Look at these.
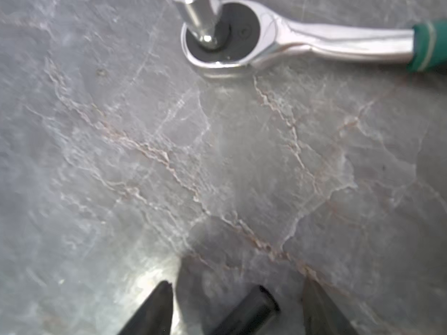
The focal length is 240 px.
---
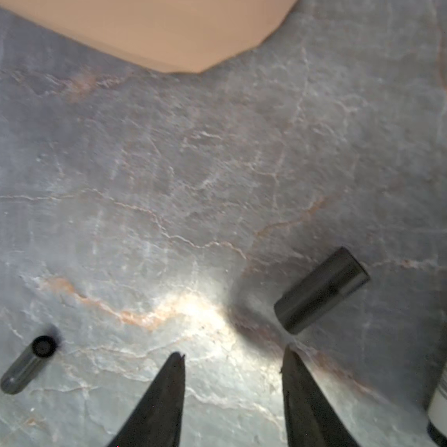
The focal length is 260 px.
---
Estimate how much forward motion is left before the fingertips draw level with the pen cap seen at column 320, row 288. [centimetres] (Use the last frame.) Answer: Approximately 1.5 cm
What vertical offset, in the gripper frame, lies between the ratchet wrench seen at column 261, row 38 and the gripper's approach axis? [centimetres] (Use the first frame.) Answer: Up: 8.4 cm
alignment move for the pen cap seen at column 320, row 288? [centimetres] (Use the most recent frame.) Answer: Right: 3.4 cm / up: 2.0 cm
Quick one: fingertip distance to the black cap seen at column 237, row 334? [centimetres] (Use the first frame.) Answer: Approximately 1.4 cm
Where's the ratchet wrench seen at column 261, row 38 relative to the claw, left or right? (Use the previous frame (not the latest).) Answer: Right
